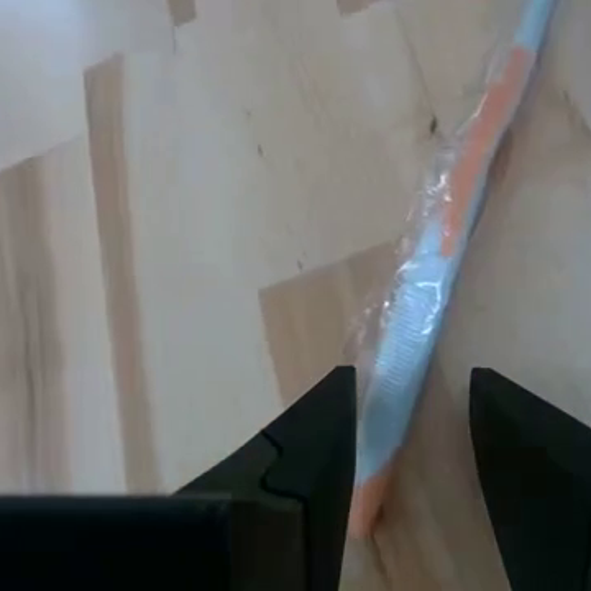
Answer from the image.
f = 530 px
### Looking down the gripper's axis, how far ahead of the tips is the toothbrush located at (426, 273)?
I'd say 22mm.

